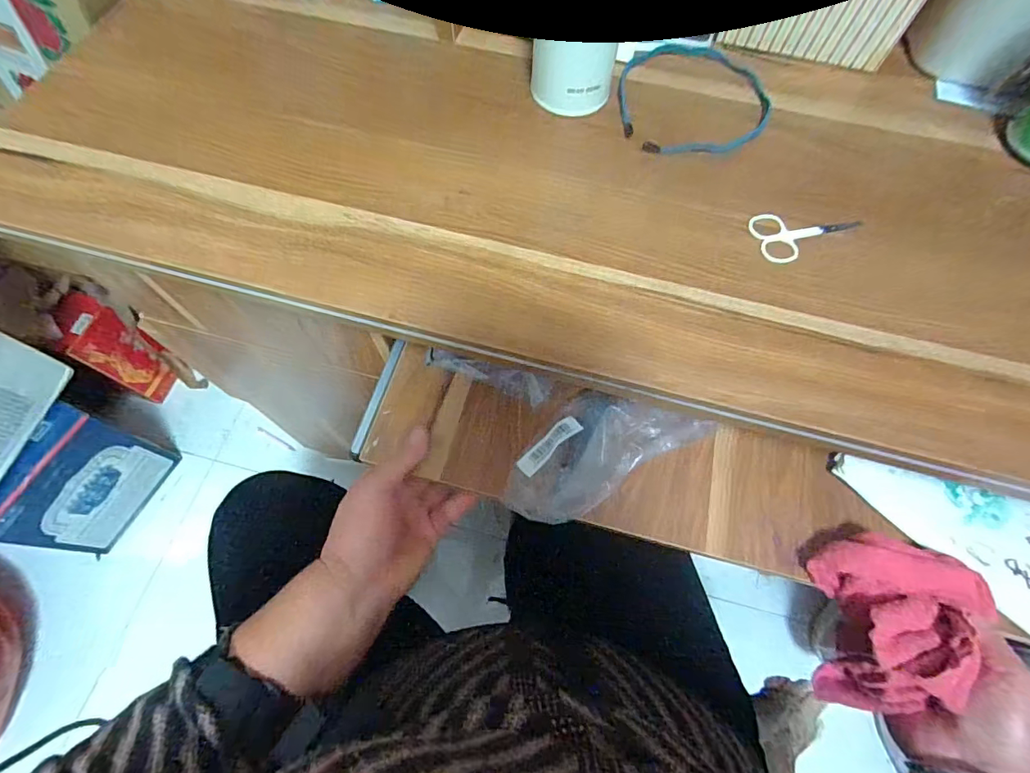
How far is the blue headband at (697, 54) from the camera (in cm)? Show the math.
Edge pixels: (616, 98), (770, 98)
Actual span across the view ≈ 12.7 cm
Apparent span = 770 - 616 = 154 px
Focal length ≈ 480 px
Depth = focal length · actual span / apparent span = 480 · 12.7 / 154 = 39.6 cm
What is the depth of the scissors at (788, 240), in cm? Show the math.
Edge pixels: (748, 219), (855, 229)
Actual span across the view ≈ 7.8 cm
Apparent span = √((855 - 748)² + (229 - 219)²) = 107 px
Depth = focal length · actual span / apparent span = 480 · 7.8 / 107 = 35.0 cm
